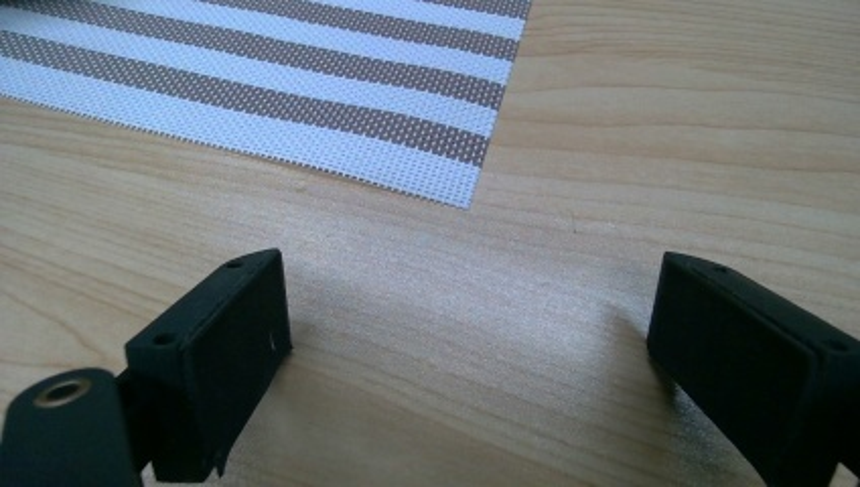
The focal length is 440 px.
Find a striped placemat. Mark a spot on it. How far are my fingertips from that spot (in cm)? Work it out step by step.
Where the fingertips would meet: pixel (464, 269), depth ~ 11.2 cm
Striped placemat: pixel (345, 86), depth ~ 13.9 cm
Forward = object depth - fingertip depth = 13.9 - 11.2 = 2.7 cm
Right of the fingertips ~ -3.5 cm
Down from the fingertips ~ -5.6 cm
Total distance = sqrt(forward**2 + right**2 + down**2) = sqrt(2.7**2 + (-3.5)**2 + (-5.6)**2) = 7.1 cm
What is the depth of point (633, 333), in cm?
10.2
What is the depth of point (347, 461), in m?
0.089
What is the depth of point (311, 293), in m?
0.106
